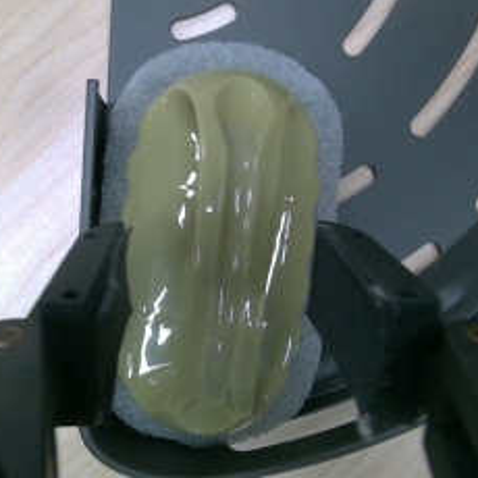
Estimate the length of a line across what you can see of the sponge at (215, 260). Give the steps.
Actual span ≈ 13.3 cm
Edge pixels: (204, 446), (229, 44)
Span in pixels = sqrt((229 - 204)^2 + (446 - 44)^2) = 403 px
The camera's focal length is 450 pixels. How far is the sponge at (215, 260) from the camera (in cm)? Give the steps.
Depth = focal length * actual span / span in pixels = 450 * 13.3 / 403 = 14.9 cm
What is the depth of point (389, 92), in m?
0.171
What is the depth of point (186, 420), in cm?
13.5
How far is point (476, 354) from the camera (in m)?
0.064
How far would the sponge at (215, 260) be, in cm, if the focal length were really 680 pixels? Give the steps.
Depth = focal length * actual span / span in pixels = 680 * 13.3 / 403 = 22.4 cm
